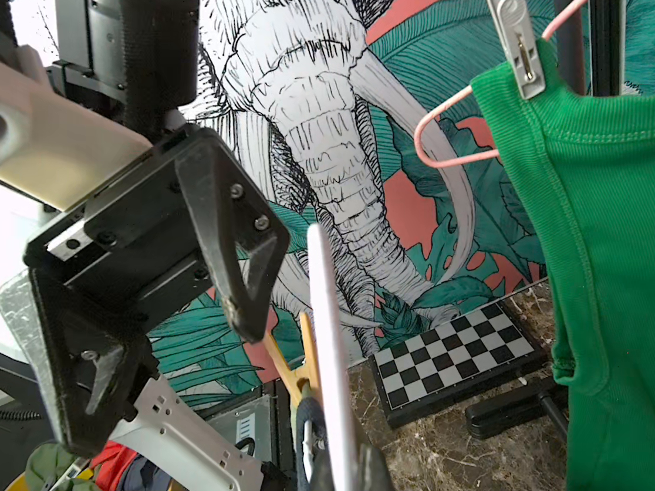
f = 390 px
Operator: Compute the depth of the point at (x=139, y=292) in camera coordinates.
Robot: Depth: 0.199m.
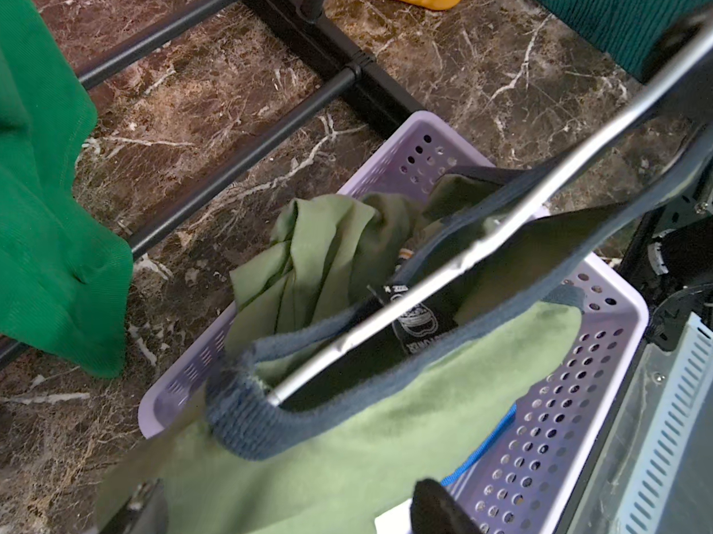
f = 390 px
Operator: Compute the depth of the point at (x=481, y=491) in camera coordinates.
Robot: Depth: 0.339m.
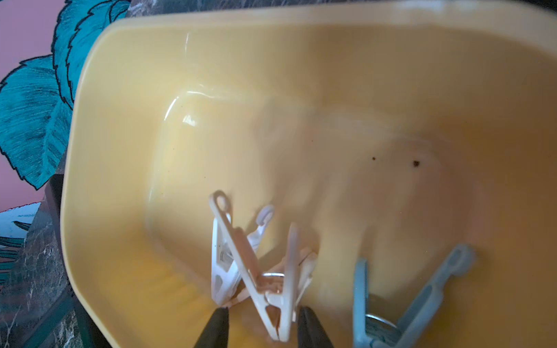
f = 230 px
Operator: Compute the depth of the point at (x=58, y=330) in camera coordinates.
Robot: Depth: 0.289m.
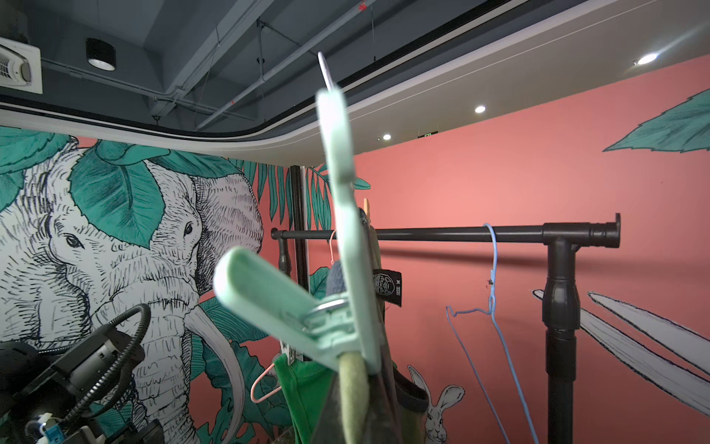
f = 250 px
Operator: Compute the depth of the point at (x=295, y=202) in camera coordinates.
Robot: Depth: 1.007m.
